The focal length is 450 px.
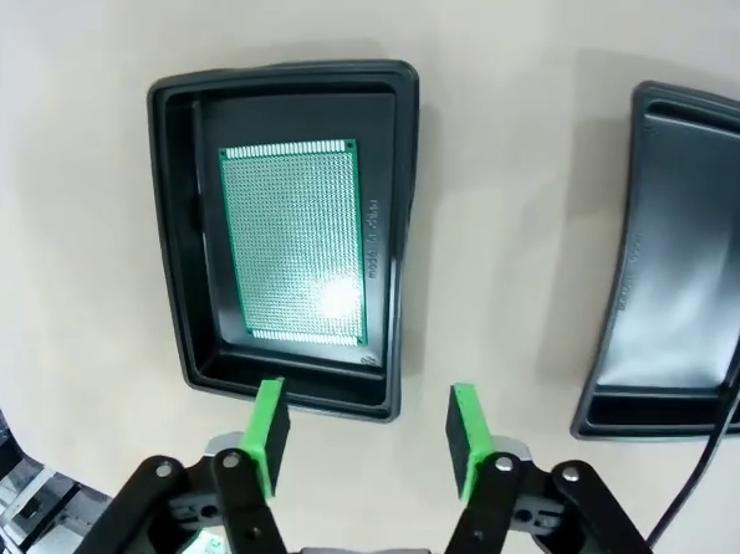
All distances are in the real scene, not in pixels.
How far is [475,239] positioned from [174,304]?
0.174m

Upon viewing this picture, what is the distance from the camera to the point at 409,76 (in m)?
0.176

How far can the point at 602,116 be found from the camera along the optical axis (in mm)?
190

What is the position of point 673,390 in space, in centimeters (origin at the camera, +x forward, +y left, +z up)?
(23.2, -19.4, -7.2)

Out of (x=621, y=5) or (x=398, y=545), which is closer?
(x=621, y=5)

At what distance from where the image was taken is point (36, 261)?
0.305 meters

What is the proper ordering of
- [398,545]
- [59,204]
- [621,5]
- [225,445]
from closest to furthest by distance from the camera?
[225,445], [621,5], [59,204], [398,545]

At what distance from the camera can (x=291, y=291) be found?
0.260 metres

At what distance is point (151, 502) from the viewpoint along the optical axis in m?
0.085

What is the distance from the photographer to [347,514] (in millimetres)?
331

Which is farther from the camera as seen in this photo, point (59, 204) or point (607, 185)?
point (59, 204)

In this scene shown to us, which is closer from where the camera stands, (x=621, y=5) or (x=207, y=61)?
(x=621, y=5)

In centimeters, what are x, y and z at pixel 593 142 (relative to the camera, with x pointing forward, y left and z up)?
(19.6, -11.2, 6.7)

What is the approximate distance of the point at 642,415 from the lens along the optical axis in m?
0.222

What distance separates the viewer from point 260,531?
78mm

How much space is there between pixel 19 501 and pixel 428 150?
1.960 meters

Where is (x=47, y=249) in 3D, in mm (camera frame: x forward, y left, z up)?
(296, 262, 23)

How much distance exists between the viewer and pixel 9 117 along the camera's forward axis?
25.9cm

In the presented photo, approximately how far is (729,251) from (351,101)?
0.227 meters

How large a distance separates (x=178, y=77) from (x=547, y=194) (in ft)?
0.643

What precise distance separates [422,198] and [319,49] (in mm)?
94

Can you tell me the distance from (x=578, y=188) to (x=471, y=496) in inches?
6.75

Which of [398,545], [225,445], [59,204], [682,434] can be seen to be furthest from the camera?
[398,545]
